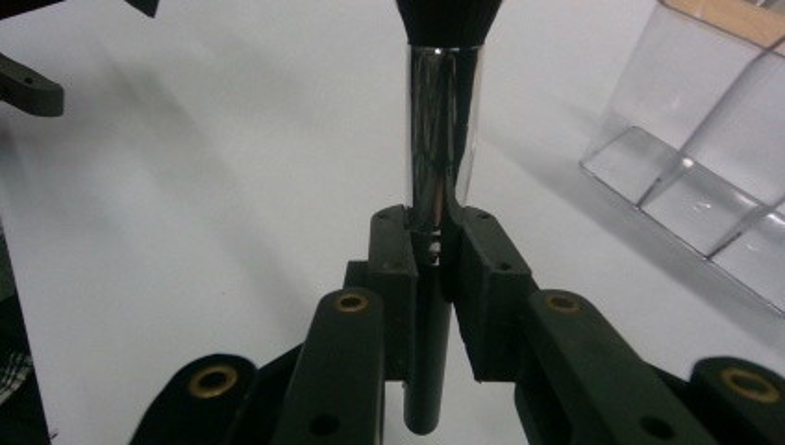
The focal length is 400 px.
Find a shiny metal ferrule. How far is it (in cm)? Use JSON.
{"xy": [443, 67], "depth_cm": 7.3}
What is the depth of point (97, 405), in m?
0.18
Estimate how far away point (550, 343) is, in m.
0.06
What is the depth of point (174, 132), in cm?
28.3
